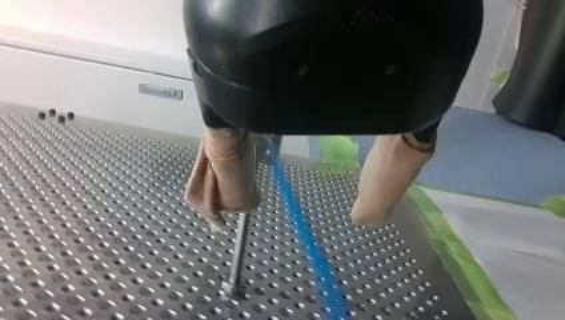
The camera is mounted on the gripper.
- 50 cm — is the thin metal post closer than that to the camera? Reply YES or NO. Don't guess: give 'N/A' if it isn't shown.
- YES
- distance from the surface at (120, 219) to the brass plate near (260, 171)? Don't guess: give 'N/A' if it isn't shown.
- N/A
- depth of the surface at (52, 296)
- 27.0 cm
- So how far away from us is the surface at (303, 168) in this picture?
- 64.8 cm
